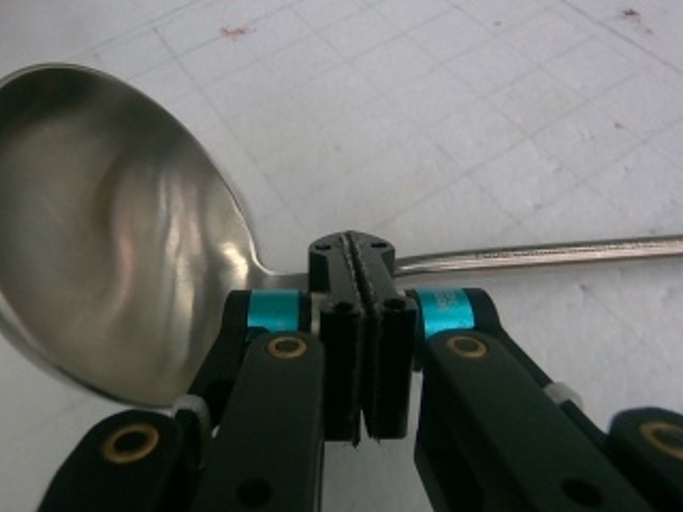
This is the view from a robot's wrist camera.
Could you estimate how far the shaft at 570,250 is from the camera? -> It's 124 mm away.
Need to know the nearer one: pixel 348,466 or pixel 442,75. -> Pretty sure it's pixel 348,466.
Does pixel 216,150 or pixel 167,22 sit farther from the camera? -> Pixel 167,22, I'd say.
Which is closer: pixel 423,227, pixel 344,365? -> It looks like pixel 344,365 is nearer.
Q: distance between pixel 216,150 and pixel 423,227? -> My estimate is 67 mm.
